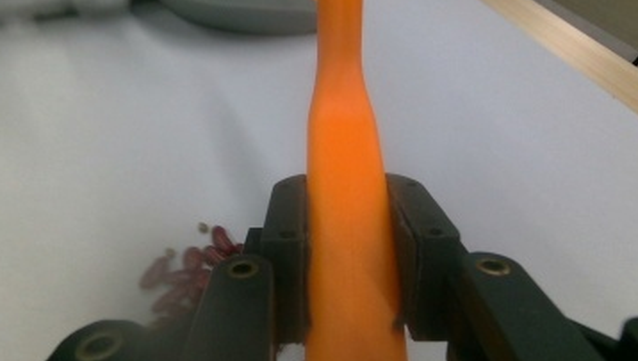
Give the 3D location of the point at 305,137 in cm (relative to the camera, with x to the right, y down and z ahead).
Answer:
(-0.8, -2.6, 23.5)

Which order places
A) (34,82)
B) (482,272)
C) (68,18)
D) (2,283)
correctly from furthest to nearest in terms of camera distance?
(68,18)
(34,82)
(2,283)
(482,272)

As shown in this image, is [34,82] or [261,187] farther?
[34,82]

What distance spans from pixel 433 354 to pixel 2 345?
17.5 centimetres

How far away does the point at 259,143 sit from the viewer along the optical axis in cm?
22.9

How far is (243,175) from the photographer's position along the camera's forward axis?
21.3 centimetres

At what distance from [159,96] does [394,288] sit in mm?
216

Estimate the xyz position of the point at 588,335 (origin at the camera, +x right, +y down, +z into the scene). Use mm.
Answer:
(45, 26, 65)

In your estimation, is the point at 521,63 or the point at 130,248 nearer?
the point at 130,248

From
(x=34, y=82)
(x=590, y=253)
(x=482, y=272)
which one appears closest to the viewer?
(x=482, y=272)

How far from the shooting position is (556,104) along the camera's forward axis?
279 millimetres

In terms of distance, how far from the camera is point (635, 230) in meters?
0.216

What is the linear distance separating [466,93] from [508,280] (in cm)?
23.8

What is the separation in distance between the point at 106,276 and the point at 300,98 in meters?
0.154

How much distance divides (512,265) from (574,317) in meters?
0.149

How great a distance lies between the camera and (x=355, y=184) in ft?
0.269

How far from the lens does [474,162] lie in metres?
0.236

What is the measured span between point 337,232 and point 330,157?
0.053 feet

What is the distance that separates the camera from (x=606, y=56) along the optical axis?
0.365m

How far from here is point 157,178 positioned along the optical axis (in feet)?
0.674

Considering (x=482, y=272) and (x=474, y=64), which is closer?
(x=482, y=272)

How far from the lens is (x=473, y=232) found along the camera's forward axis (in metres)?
0.204

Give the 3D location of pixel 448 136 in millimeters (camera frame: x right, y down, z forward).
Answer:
(82, -28, 248)
